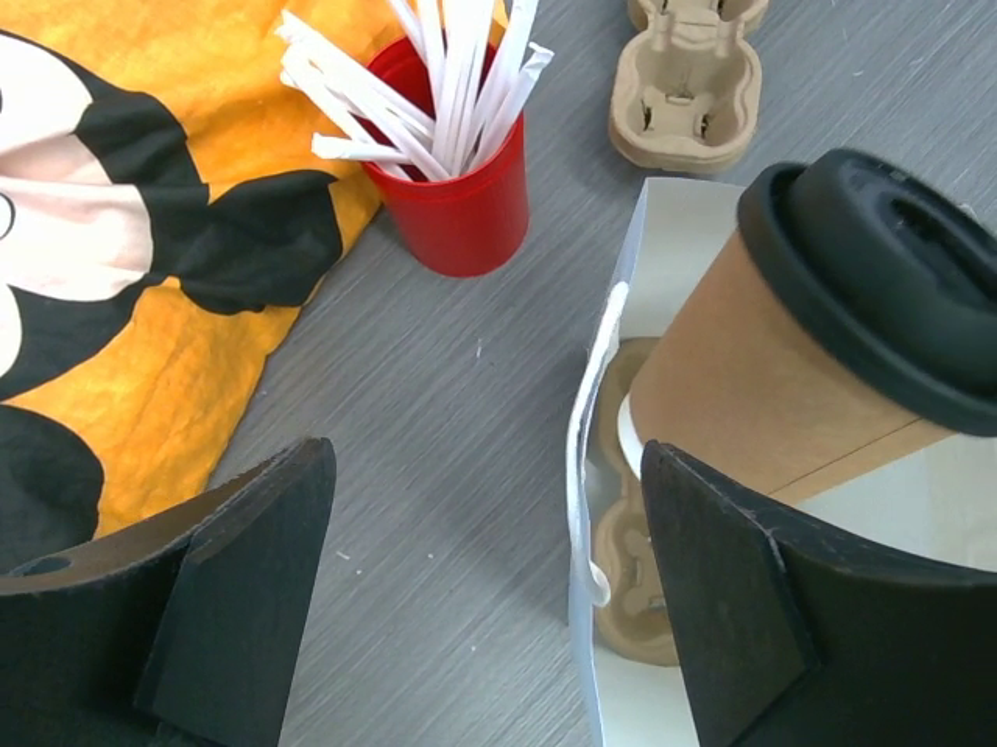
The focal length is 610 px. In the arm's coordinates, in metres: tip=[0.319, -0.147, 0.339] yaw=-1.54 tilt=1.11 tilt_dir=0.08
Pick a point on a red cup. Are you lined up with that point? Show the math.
Red cup: at (465, 224)
Where the gripper would land, going straight down: (534, 495)
Offset right in the image ≈ -0.040 m
Offset up in the image ≈ 0.174 m
Image right, in the arm's axes = (cos(yaw), sin(yaw)) = (cos(-1.54), sin(-1.54)) = (0.031, -1.000)
Image up, in the arm's axes = (-sin(yaw), cos(yaw)) = (1.000, 0.031)
Move = offset right × image right + offset up × image up = -0.040 × (0.031, -1.000) + 0.174 × (1.000, 0.031) = (0.173, 0.045) m
Target = tip + move = (0.319, -0.147) + (0.173, 0.045) = (0.492, -0.102) m
Distance to move = √(0.173² + 0.045²) = 0.179 m
Lined up (within 0.02 m)? 0.179 ≥ 0.02, so no
